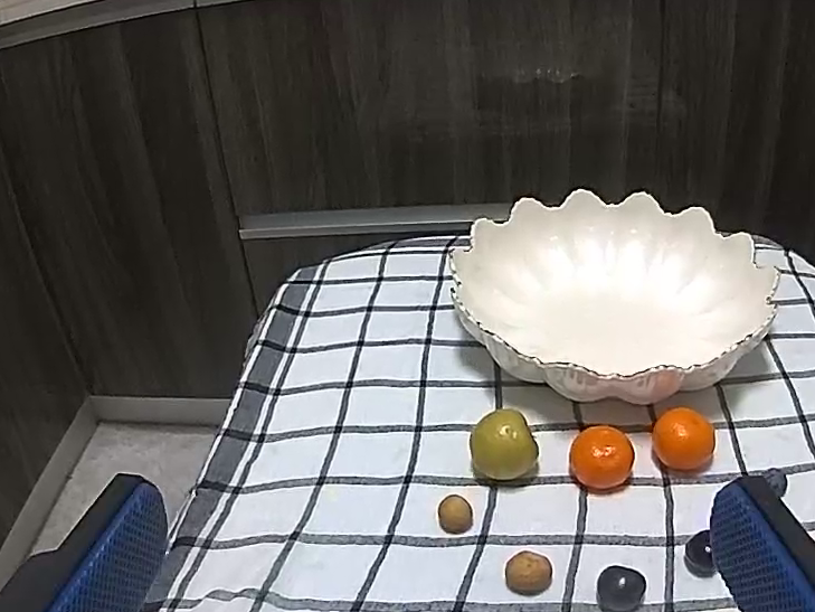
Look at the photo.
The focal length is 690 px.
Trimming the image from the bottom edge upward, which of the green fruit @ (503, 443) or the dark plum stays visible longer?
The green fruit
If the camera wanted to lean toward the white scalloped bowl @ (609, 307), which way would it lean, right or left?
Right
